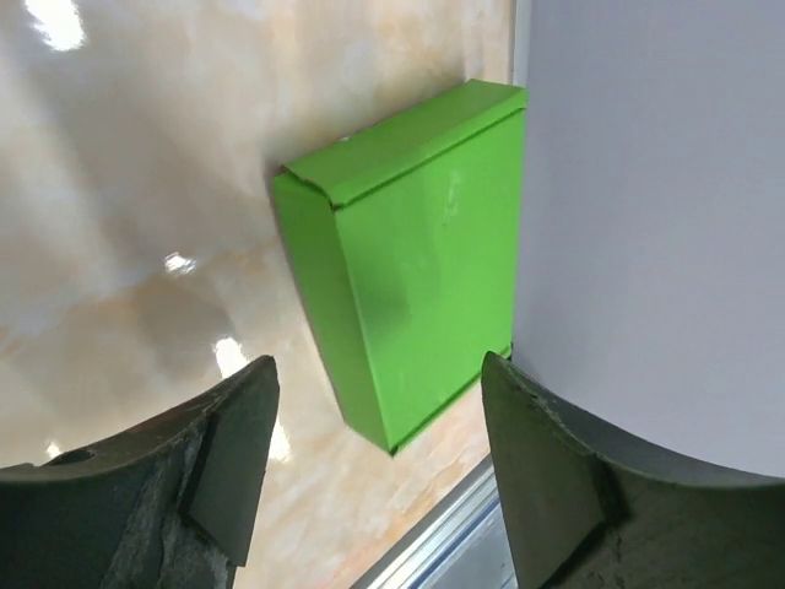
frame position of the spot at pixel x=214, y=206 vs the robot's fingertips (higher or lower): higher
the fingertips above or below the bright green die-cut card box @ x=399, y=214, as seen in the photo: below
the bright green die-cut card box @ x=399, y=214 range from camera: 14 cm
